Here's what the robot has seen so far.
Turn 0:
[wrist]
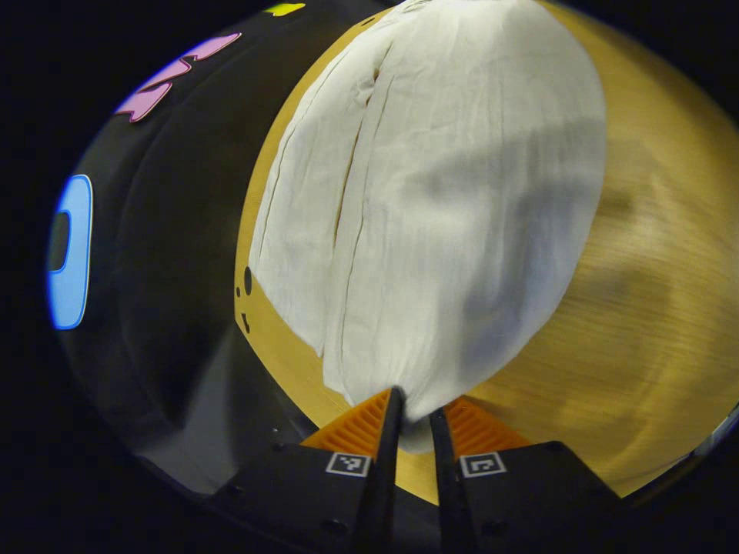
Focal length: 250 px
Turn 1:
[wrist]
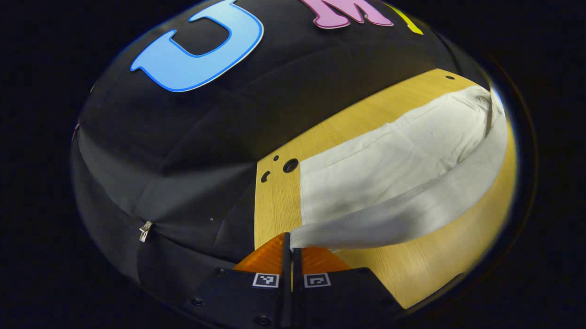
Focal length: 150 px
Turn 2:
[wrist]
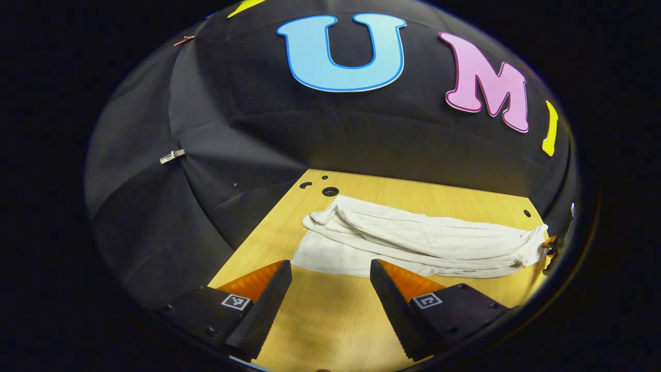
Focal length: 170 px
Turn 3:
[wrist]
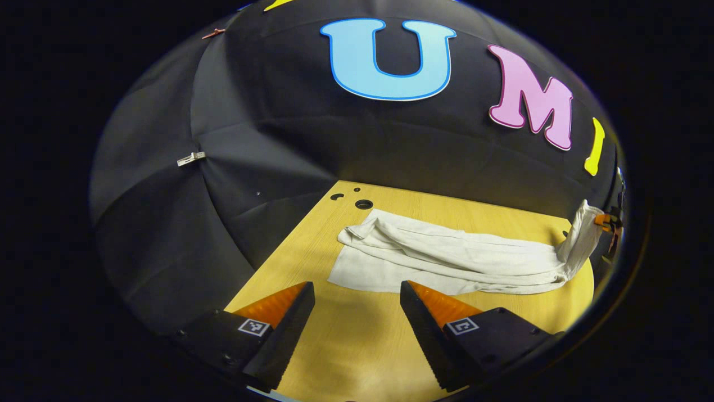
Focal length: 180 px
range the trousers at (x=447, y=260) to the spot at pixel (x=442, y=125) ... 35.3 centimetres.
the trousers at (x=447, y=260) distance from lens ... 30.8 centimetres.
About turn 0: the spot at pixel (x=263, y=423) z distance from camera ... 40.8 centimetres.
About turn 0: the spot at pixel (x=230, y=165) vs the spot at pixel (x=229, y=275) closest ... The spot at pixel (x=230, y=165).
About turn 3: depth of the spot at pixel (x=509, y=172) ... 39.1 centimetres.
